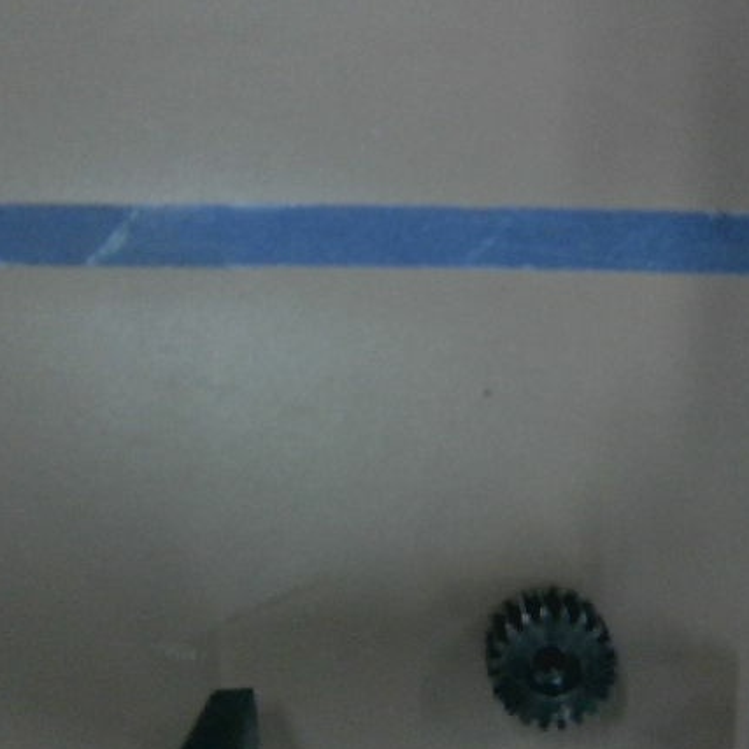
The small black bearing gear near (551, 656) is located 1.0 in from the end effector's fingertips.
